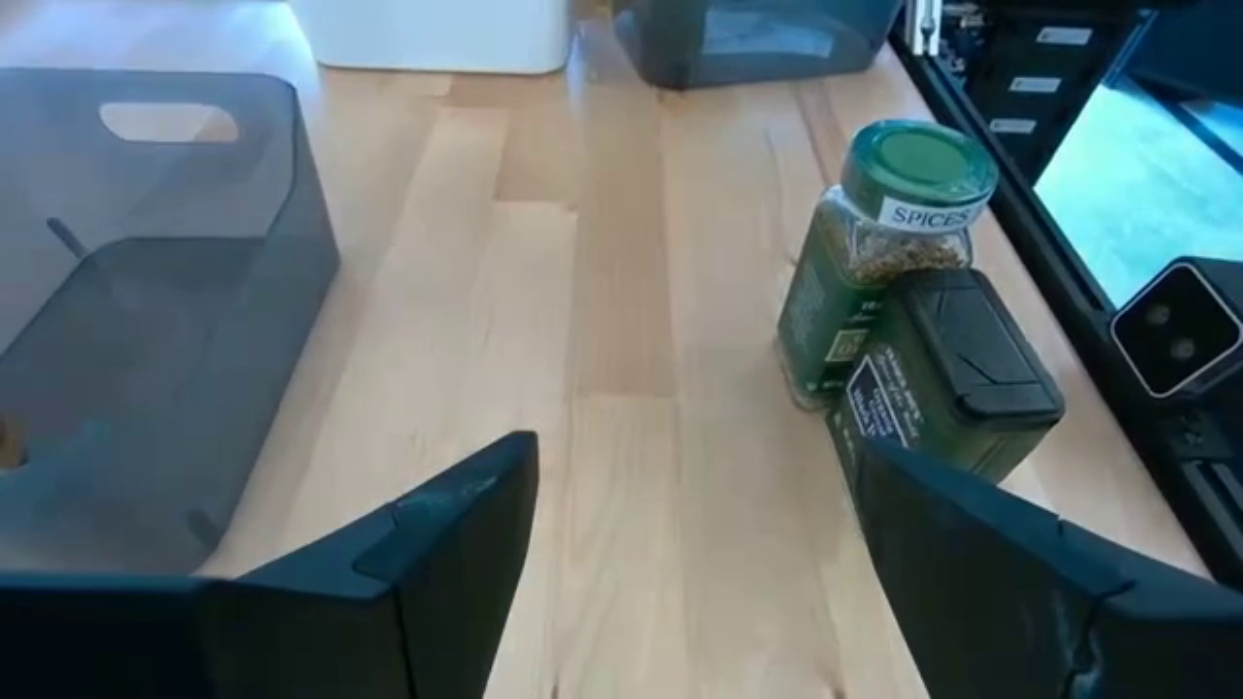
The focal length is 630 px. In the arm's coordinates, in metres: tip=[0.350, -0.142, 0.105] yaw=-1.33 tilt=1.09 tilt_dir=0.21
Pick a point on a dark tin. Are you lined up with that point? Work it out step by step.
Dark tin: at (950, 379)
Going straight down, the gripper lands at: (639, 672)
Gap right in the picture ≈ 0.082 m
Gap up in the picture ≈ 0.052 m
Picture right, in the arm's axes = (cos(yaw), sin(yaw)) = (cos(-1.33), sin(-1.33)) = (0.238, -0.971)
Picture up, in the arm's axes = (-sin(yaw), cos(yaw)) = (0.971, 0.238)
Move = gap right * picture right + gap up * picture up = 0.082 * (0.238, -0.971) + 0.052 * (0.971, 0.238) = (0.070, -0.067) m
Target = tip + move = (0.350, -0.142) + (0.070, -0.067) = (0.420, -0.209) m
Length of the move = sqrt(0.070^2 + (-0.067)^2) = 0.097 m
Lined up (within 0.02 m)? 0.097 >= 0.02, so no
